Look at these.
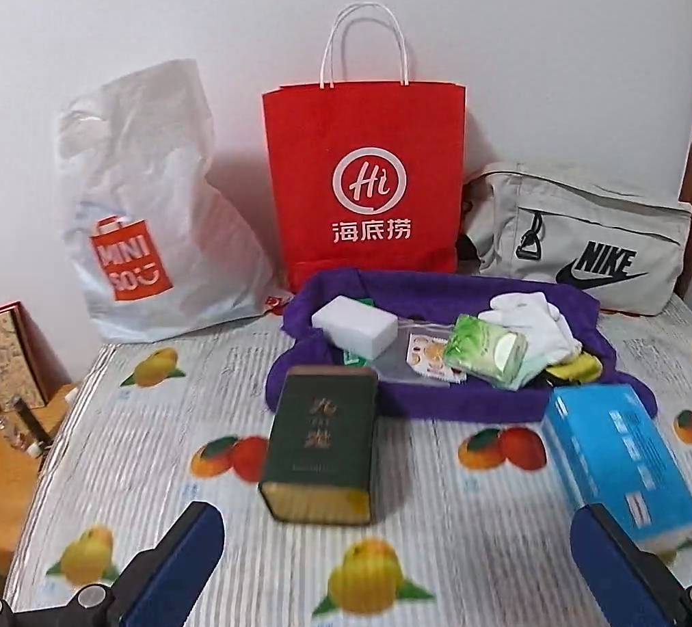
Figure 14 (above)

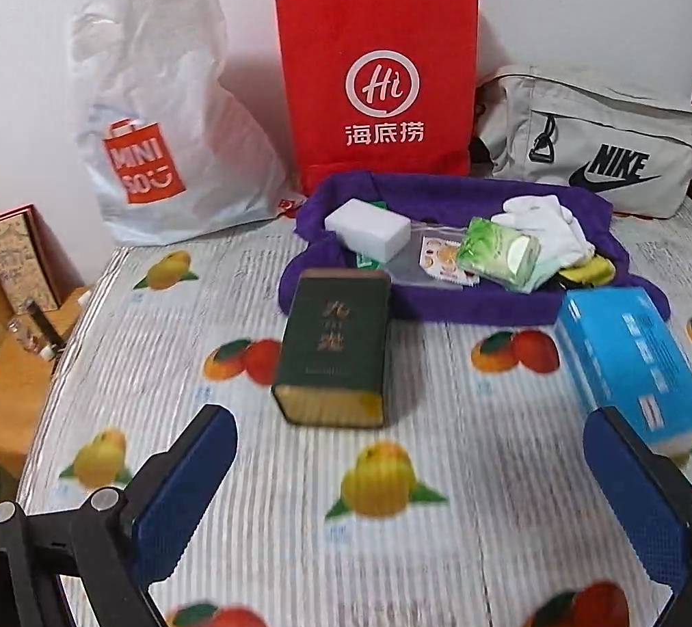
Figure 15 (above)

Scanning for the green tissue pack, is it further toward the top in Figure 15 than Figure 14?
yes
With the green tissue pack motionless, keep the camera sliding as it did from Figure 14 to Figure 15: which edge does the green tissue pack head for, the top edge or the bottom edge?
the top edge
